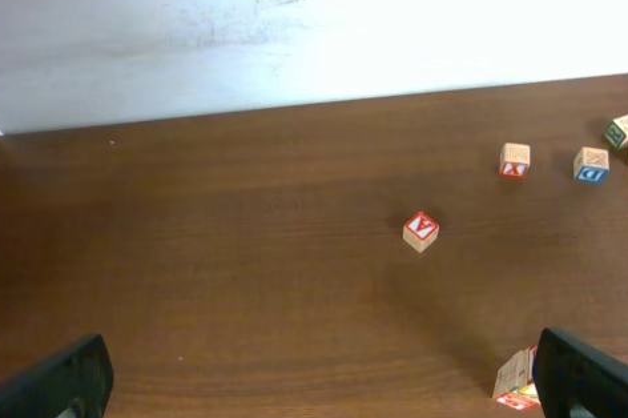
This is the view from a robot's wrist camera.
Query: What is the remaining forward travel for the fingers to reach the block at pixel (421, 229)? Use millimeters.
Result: around 369 millimeters
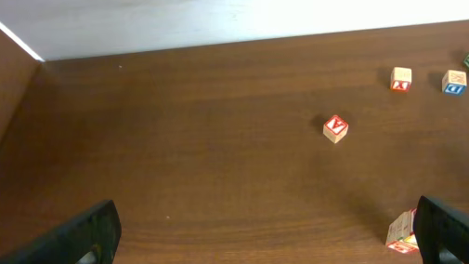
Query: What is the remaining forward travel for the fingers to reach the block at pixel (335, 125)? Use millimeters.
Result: around 371 millimeters
